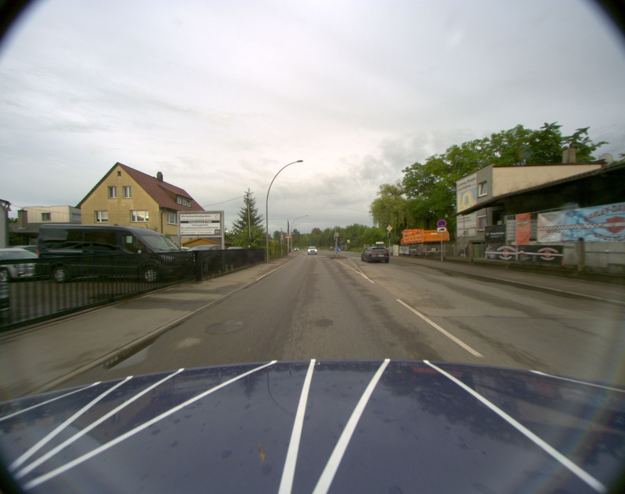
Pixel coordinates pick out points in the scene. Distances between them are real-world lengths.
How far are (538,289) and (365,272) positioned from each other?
733cm

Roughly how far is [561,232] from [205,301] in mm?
14978

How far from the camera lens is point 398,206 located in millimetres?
32968

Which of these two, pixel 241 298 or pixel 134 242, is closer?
pixel 241 298

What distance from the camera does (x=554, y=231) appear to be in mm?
10015

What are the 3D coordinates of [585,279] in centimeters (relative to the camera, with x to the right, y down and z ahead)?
(986, 109, 796)

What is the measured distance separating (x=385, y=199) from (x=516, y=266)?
23467 millimetres

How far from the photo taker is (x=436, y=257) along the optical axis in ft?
70.9

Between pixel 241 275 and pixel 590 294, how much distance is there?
45.7 feet

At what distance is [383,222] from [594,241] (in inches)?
1039

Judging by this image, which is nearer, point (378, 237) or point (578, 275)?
point (578, 275)

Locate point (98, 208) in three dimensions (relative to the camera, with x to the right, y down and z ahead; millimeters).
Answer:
(-24659, -4708, 25118)

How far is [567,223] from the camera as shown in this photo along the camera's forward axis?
31.2 ft

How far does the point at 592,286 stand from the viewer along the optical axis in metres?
7.73

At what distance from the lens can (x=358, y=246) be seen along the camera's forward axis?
64199 mm

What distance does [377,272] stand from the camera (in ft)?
44.7

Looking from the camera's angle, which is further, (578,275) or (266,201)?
(266,201)

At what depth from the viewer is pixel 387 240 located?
5785 centimetres

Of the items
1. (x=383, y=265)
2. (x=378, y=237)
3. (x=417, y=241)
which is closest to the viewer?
(x=383, y=265)

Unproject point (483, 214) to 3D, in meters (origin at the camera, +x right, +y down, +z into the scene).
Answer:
(15.64, -3.20, 20.18)

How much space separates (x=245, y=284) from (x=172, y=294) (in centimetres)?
295

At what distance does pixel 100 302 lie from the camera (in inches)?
255

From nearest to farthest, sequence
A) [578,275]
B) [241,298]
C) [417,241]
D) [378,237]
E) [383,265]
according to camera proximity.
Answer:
1. [241,298]
2. [578,275]
3. [383,265]
4. [417,241]
5. [378,237]
